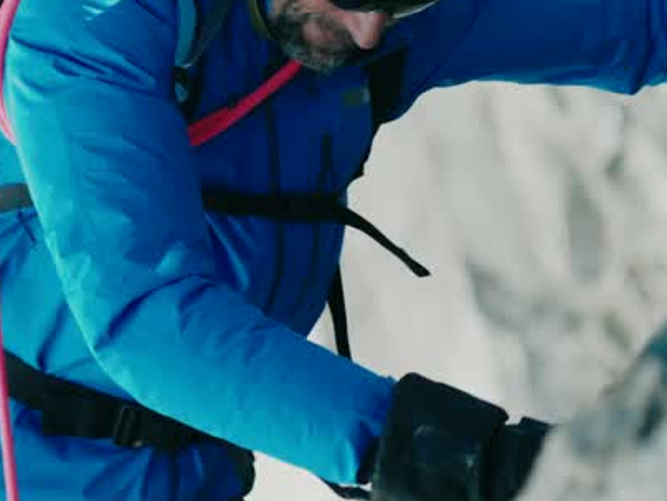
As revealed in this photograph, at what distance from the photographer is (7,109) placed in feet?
8.93

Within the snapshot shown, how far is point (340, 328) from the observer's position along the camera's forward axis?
3.37m

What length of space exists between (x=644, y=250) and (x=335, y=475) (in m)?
6.49

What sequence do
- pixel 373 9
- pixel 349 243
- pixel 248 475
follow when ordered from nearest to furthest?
pixel 373 9
pixel 248 475
pixel 349 243

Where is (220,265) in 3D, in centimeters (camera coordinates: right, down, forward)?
(-22, 3, 302)

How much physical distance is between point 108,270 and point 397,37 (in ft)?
3.28

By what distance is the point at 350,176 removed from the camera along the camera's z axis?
328cm

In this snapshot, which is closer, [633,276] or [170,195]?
[170,195]

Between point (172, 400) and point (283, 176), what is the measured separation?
0.74 meters

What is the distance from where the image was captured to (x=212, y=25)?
9.21 ft

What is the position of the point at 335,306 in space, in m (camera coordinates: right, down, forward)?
(0.00, 0.12, 3.44)

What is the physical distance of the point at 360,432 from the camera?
2331mm

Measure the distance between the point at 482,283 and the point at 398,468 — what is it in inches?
220

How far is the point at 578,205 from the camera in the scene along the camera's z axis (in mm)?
8478

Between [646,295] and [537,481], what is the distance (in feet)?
22.3

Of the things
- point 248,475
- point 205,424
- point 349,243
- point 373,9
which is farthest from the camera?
point 349,243

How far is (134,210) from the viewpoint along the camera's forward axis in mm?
2521

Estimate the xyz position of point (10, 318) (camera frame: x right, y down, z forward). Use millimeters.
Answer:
(-646, 140, 3060)

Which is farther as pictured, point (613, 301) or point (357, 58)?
point (613, 301)

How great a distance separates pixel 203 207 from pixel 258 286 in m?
0.21

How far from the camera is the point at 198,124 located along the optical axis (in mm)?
2923

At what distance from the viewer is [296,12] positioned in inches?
116

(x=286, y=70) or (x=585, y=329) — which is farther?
(x=585, y=329)
